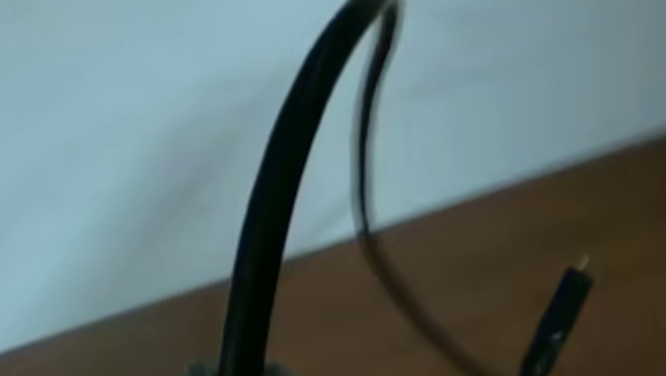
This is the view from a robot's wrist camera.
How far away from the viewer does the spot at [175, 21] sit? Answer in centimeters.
Approx. 39.4 cm
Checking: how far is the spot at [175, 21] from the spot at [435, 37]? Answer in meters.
Approx. 0.170 m
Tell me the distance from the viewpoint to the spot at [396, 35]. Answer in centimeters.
Approx. 43.4 cm
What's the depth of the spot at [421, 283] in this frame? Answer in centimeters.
Approx. 53.3 cm
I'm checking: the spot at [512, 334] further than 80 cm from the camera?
No
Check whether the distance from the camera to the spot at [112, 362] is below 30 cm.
No
